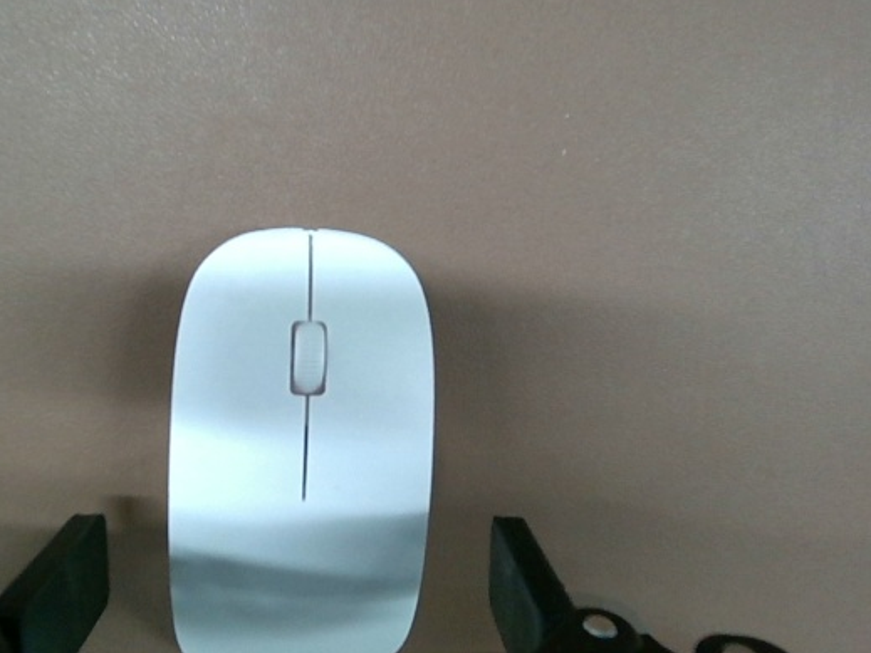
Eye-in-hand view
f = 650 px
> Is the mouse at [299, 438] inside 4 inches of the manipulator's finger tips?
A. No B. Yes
B
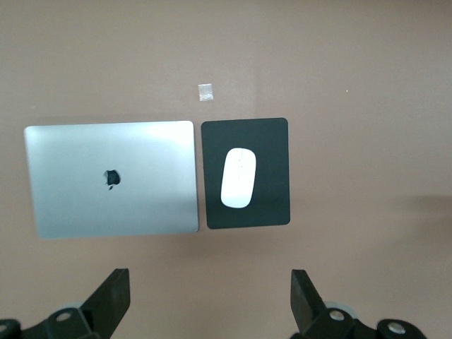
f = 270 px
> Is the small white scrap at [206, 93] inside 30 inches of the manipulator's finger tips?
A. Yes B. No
A
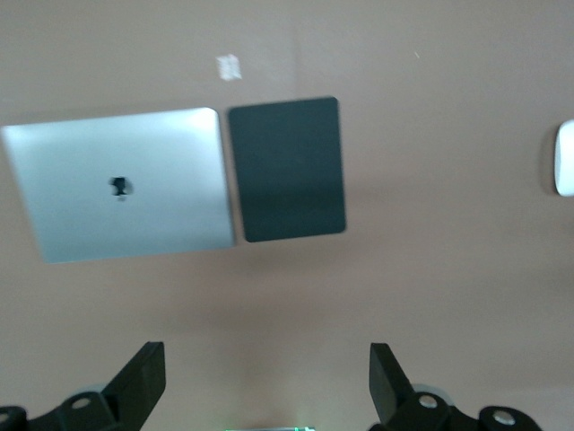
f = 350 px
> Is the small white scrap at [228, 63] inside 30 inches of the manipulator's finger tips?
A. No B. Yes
B
